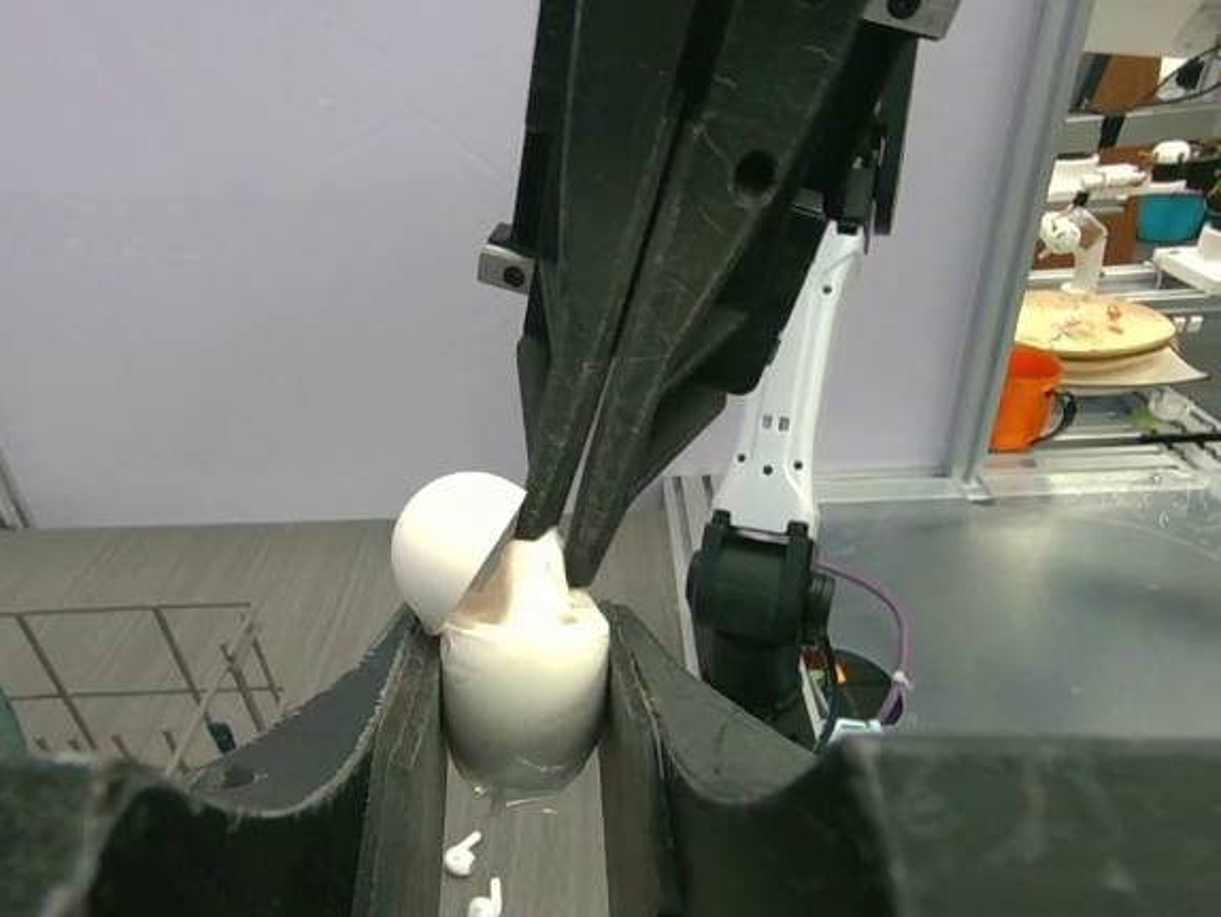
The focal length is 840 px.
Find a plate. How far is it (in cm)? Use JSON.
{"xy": [1090, 326], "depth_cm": 95.9}
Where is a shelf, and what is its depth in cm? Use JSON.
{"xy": [1136, 373], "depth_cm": 90.1}
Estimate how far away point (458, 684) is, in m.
0.126
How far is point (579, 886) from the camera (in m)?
0.484
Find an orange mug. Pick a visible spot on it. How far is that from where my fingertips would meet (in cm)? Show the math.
Where the fingertips would meet: at (523, 617), depth ≈ 14.9 cm
Orange mug: at (1036, 398), depth ≈ 81.6 cm
Forward = object depth − fingertip depth = 81.6 − 14.9 = 66.7 cm
Right of the fingertips ≈ 49.1 cm
Down from the fingertips ≈ -13.3 cm
Straight-line distance = √(forward² + right² + down²) = √(66.7² + 49.1² + (-13.3)²) = 83.9 cm
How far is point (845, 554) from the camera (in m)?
0.735
